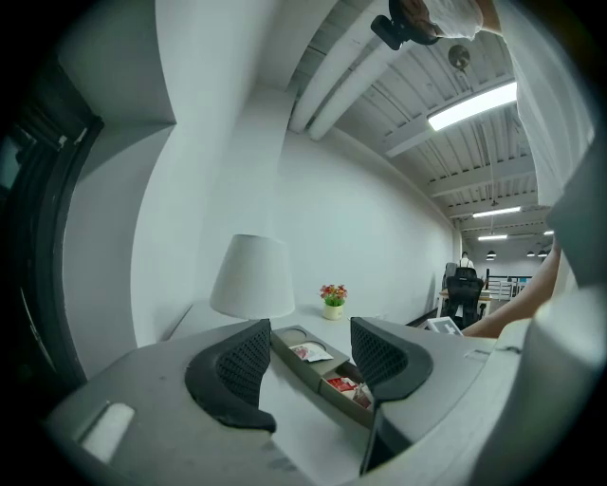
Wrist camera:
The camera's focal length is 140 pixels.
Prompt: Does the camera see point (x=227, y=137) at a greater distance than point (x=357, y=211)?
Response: no

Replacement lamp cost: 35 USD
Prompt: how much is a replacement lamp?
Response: 35 USD

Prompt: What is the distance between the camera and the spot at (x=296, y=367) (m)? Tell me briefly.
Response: Its depth is about 0.32 metres.

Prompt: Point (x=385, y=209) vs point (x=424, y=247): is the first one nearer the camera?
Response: yes

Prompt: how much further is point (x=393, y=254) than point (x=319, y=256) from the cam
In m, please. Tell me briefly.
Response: 0.50 metres more distance.

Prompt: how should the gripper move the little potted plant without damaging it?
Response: Grip it gently by the pot rather than the flowers, and keep it upright.

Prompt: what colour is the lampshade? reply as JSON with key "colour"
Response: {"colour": "white"}

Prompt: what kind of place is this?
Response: It looks like an office with white walls, desks and an exposed ceiling.

